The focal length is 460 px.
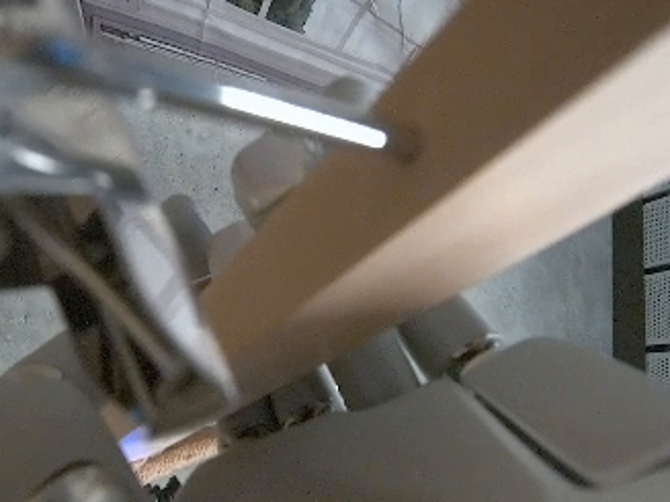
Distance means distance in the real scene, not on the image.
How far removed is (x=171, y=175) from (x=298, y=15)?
0.363 metres

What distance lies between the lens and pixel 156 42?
71.0 cm

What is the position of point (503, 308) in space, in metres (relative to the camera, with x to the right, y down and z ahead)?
(0.409, 0.140, 1.225)

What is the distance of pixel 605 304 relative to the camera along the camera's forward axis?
143.4 centimetres

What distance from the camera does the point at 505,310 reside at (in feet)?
4.023

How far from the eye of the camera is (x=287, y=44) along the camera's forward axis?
72.4cm

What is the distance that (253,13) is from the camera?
67.3cm

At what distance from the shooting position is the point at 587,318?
4.526ft

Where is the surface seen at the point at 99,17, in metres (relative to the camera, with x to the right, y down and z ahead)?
(-0.355, -0.320, 0.667)

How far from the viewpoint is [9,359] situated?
643mm

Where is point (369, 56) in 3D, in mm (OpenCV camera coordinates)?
(45, -267, 744)

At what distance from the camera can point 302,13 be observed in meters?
0.672

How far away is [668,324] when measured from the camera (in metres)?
1.321
